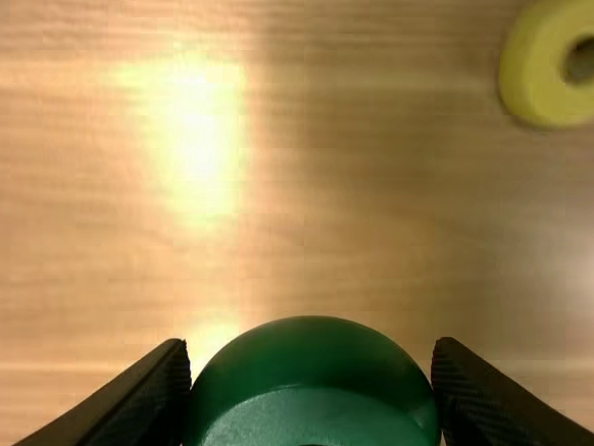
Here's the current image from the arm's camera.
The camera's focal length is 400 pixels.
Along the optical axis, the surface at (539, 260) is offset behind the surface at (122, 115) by 38 millimetres.
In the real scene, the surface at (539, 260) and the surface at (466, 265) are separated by 38 millimetres, point to point.
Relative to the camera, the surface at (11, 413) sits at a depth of 256 millimetres.
